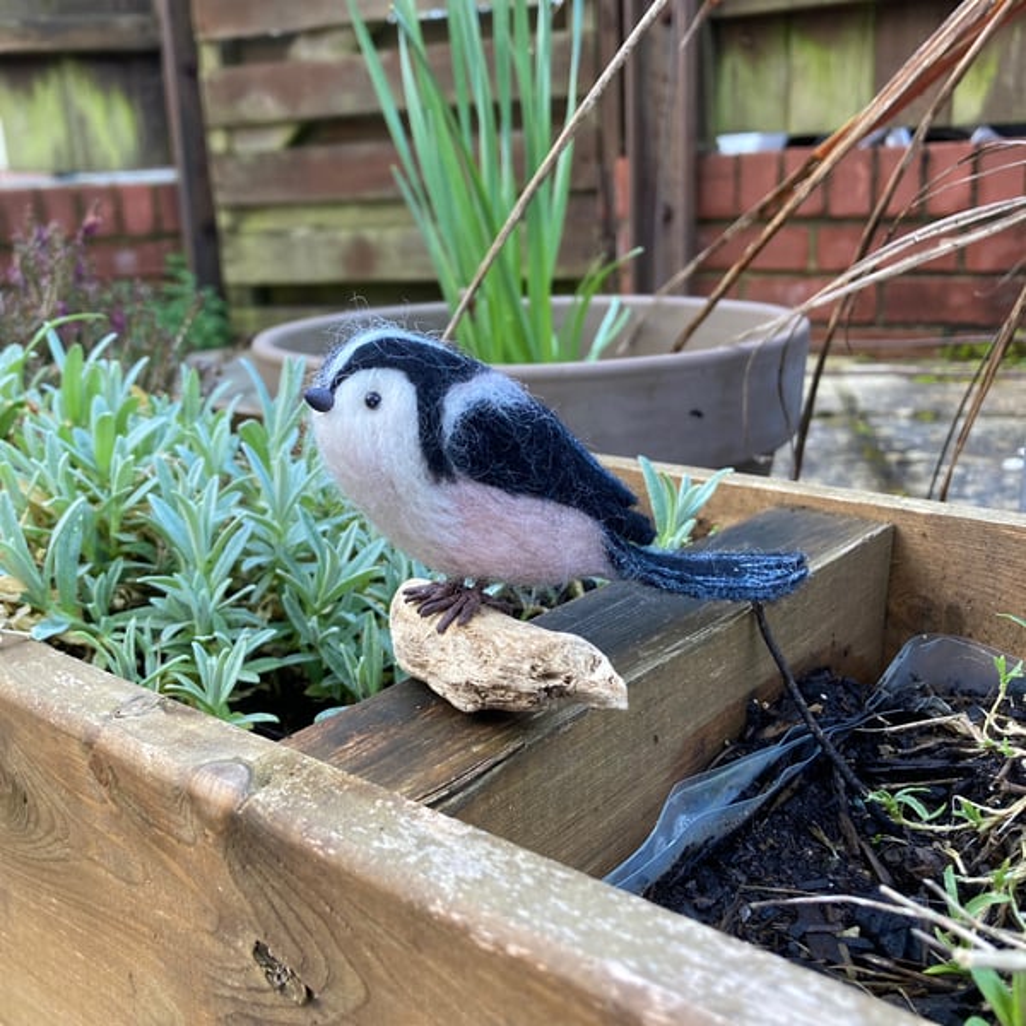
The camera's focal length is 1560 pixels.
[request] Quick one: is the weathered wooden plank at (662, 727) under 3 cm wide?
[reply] Nope
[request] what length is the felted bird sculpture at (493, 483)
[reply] It comes to about 13.3 cm.
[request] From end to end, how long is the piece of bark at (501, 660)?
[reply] It's 6.3 cm long.
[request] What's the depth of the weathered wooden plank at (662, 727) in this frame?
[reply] Depth: 46.1 cm.
